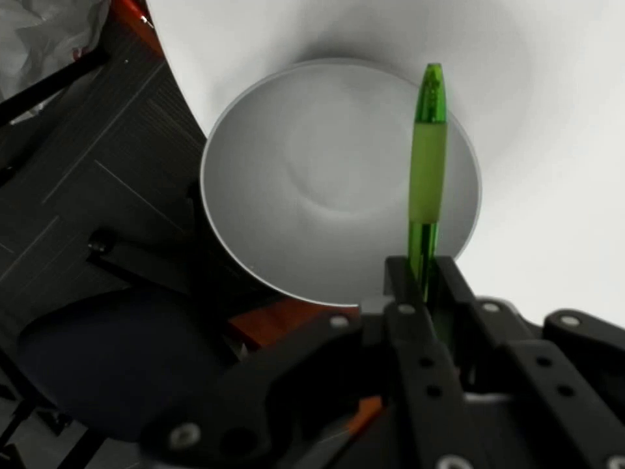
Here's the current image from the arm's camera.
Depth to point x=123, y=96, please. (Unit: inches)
47.0 inches.
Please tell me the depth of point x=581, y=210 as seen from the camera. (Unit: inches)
13.8 inches.
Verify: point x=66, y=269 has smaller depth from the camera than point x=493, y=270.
Nope.
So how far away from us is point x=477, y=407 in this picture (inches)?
3.6 inches.
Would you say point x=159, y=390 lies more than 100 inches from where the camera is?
Nope.
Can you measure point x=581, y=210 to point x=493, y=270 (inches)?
3.3 inches.
